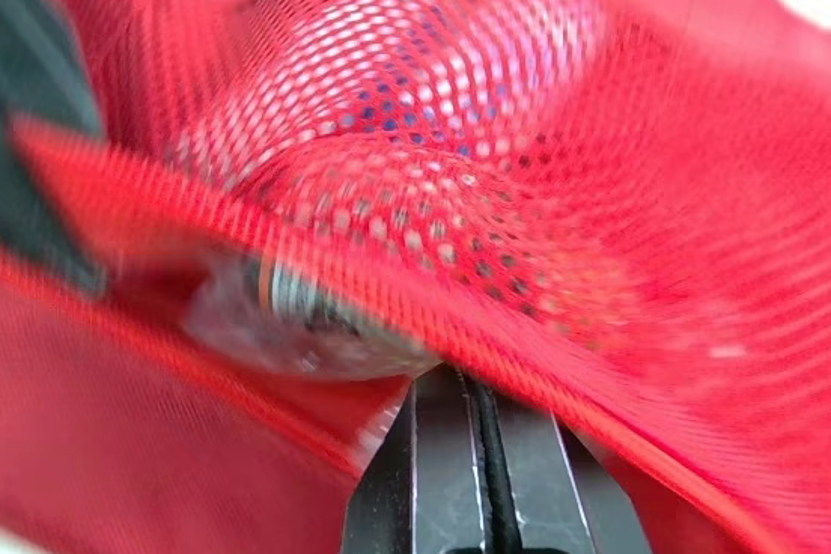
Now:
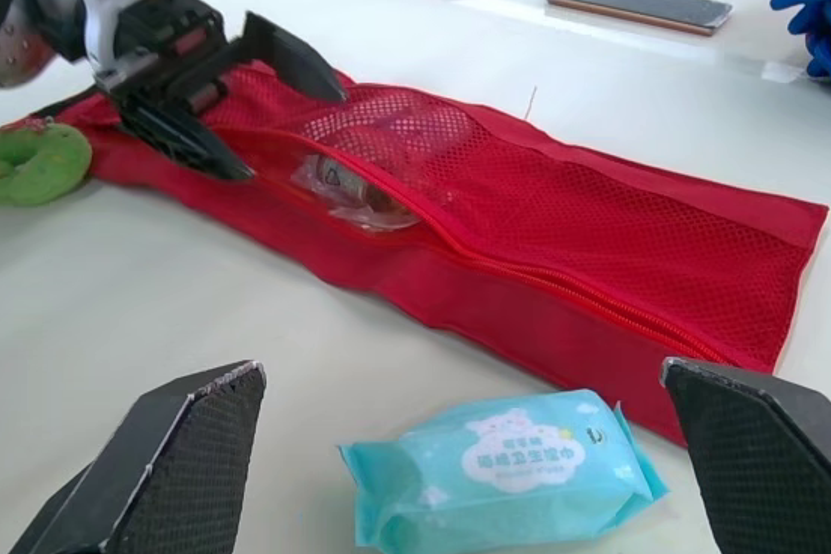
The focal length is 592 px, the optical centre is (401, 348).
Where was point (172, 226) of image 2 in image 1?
out of view
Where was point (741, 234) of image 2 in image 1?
out of view
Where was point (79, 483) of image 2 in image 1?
on the gripper
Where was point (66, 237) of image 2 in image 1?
out of view
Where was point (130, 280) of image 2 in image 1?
out of view
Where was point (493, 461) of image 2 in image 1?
out of view
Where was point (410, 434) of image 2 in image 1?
out of view
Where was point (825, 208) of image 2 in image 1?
out of view
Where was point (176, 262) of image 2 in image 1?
out of view
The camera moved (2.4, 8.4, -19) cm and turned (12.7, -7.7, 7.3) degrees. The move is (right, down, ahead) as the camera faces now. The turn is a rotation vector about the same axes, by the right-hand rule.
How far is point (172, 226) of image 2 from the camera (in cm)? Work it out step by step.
Match in image 1: out of view, so can't triangulate
Depth by eye: about 32.0 cm
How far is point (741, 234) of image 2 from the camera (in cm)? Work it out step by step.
Match in image 1: out of view, so can't triangulate
Depth by eye: about 28.8 cm
